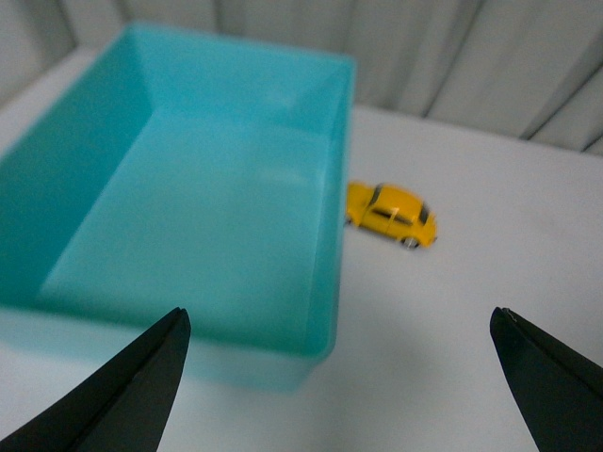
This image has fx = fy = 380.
From the hand's current position, the teal bin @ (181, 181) is to the left.
The arm's lateral step to align the jaws with the yellow toy car is 7.3 cm to the right.
Ignoring sideways offset, the yellow toy car is ahead of the fingertips along the gripper's axis by 24.2 cm.
